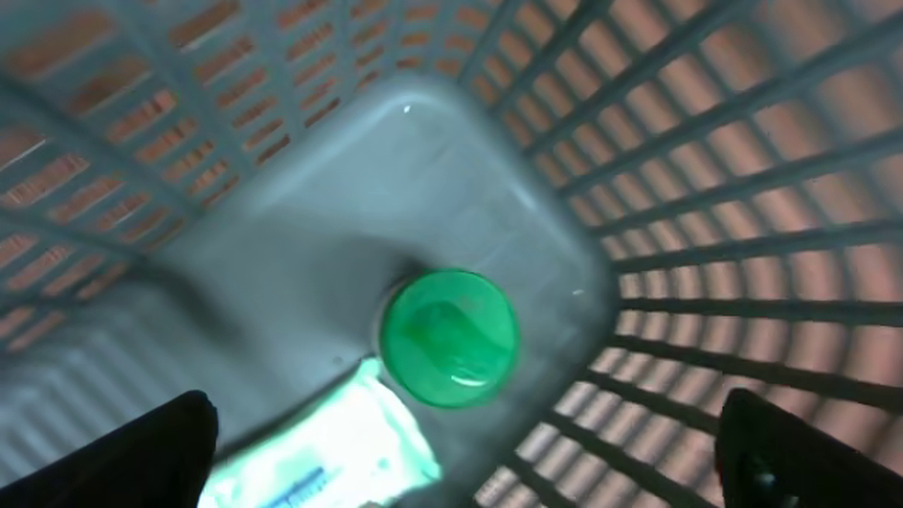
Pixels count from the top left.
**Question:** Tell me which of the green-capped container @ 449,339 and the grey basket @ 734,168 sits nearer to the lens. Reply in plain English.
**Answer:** Out of the green-capped container @ 449,339 and the grey basket @ 734,168, closest to the camera is the green-capped container.

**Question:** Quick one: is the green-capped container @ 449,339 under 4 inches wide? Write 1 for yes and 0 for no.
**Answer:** 1

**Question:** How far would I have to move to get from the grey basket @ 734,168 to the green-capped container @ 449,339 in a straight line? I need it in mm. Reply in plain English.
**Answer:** In the real scene, the grey basket @ 734,168 and the green-capped container @ 449,339 are separated by 150 millimeters, point to point.

